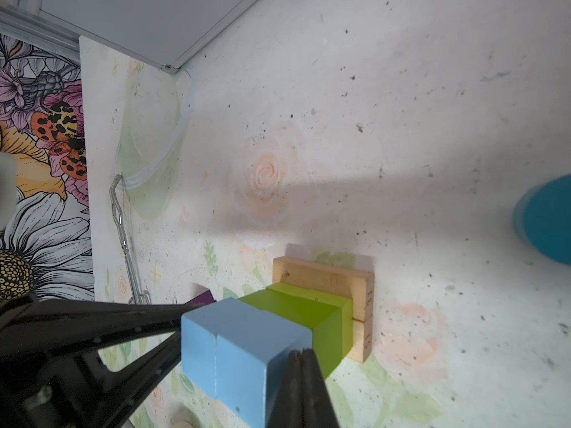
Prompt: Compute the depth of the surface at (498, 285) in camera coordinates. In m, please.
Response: approximately 0.11m

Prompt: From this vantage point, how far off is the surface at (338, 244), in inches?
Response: approximately 6in

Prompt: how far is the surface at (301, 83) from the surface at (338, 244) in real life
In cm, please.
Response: approximately 11cm

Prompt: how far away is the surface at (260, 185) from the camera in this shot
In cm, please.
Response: approximately 21cm

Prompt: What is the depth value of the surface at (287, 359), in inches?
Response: approximately 4in

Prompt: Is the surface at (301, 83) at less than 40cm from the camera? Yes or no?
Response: yes

